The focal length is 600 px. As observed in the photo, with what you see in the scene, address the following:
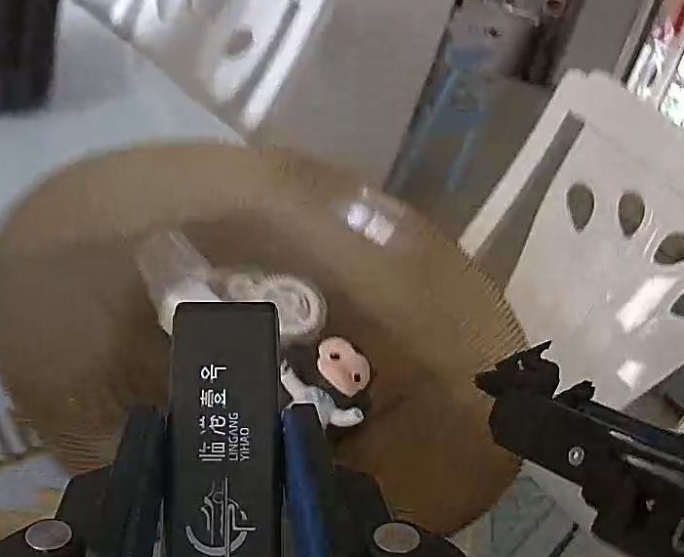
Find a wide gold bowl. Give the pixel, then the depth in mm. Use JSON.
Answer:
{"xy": [67, 319], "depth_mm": 269}

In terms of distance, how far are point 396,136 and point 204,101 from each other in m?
1.150

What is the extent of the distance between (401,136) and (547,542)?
5.324 feet

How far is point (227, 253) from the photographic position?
1.220 ft

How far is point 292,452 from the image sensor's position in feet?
0.365

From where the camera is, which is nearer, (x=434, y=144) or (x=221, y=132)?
(x=221, y=132)

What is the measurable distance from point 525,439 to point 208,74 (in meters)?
0.649

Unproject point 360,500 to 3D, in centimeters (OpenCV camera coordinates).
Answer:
(0.4, 3.7, 9.6)

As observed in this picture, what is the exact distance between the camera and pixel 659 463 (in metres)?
0.115

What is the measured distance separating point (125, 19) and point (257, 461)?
33.65 inches

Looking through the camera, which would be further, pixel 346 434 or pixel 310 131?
pixel 310 131

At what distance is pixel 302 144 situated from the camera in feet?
4.949

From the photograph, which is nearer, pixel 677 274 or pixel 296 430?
pixel 296 430

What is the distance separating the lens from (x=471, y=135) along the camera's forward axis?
2.287m

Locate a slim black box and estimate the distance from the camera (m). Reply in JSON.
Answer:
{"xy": [225, 476], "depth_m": 0.114}

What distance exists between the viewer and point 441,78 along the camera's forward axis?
181.8cm

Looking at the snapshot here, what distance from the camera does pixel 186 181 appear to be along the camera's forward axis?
35.2cm

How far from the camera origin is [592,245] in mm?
647

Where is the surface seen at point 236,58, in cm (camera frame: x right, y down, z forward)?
(-12.0, -26.5, 68.0)
